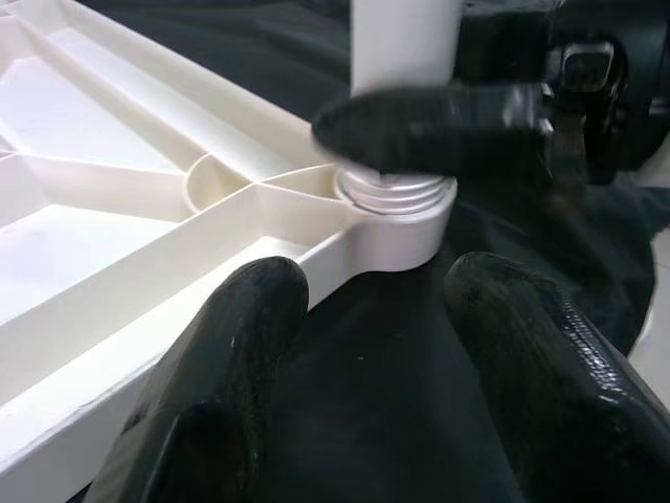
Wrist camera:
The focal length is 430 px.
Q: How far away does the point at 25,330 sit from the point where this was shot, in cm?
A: Looks like 11 cm.
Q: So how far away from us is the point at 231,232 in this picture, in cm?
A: About 15 cm.
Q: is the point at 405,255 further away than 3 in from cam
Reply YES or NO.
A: YES
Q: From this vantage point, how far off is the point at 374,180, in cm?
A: Somewhere near 13 cm.
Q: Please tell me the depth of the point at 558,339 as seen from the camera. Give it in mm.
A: I'd say 61 mm.
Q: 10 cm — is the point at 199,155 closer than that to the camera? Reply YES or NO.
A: NO
